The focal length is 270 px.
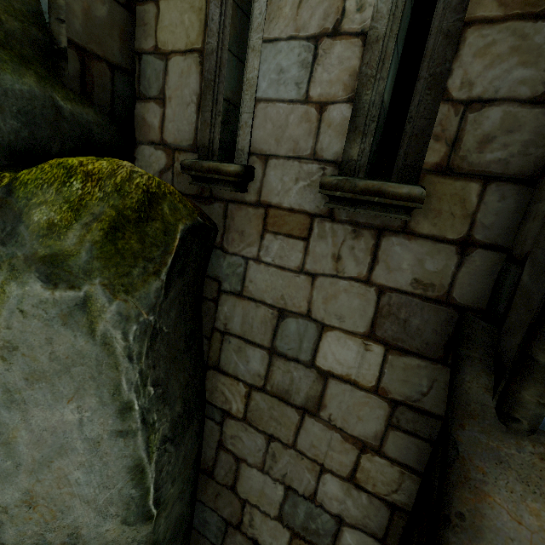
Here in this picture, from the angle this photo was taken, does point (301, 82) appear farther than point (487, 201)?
Yes

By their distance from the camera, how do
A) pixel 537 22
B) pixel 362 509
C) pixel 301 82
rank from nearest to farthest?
pixel 537 22
pixel 301 82
pixel 362 509

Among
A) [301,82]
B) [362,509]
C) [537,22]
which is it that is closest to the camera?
[537,22]

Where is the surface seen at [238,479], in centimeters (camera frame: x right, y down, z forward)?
(-25, 154, 203)

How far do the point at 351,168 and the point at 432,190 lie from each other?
0.40 metres

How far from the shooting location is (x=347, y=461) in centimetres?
165

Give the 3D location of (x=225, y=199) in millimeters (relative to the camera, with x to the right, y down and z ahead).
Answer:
(-314, -484, 1811)

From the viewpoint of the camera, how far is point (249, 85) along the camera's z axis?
159 cm

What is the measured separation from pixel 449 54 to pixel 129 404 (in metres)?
2.17

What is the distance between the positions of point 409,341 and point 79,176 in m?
1.83

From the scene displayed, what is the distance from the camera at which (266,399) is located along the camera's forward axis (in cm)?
184

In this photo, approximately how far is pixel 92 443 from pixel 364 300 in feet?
5.06

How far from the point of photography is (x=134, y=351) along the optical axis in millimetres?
1317

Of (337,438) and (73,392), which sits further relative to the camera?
(337,438)

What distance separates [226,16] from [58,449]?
248cm

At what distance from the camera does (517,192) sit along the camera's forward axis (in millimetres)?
1172

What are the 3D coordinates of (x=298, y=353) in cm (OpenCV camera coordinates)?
(16, 51, 172)

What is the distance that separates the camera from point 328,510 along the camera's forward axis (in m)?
1.73

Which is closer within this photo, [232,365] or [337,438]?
[337,438]

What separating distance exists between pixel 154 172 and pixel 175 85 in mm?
592

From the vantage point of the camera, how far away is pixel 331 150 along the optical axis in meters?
1.47

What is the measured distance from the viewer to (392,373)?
58.3 inches

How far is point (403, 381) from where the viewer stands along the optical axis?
1467mm
